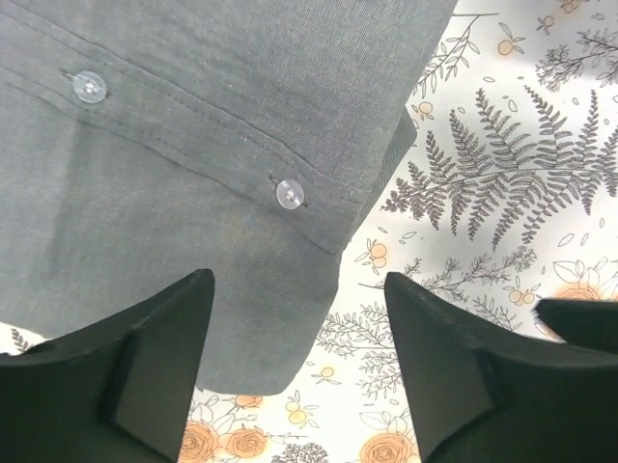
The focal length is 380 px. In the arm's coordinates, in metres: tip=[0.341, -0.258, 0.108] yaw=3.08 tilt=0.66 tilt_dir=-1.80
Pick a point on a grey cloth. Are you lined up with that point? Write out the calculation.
Grey cloth: at (138, 188)
Going straight down, the gripper lands at: (289, 253)
Offset right in the picture: about -0.070 m
Offset up in the picture: about 0.033 m
Picture right, in the arm's axes = (cos(yaw), sin(yaw)) = (cos(3.08), sin(3.08)) = (-0.998, 0.062)
Picture up, in the arm's axes = (-sin(yaw), cos(yaw)) = (-0.062, -0.998)
Move = offset right * picture right + offset up * picture up = -0.070 * (-0.998, 0.062) + 0.033 * (-0.062, -0.998) = (0.068, -0.037) m
Goal = tip + move = (0.341, -0.258) + (0.068, -0.037) = (0.409, -0.295) m
Distance to move = sqrt(0.068^2 + (-0.037)^2) = 0.077 m
Lined up (within 0.02 m)? 0.077 >= 0.02, so no
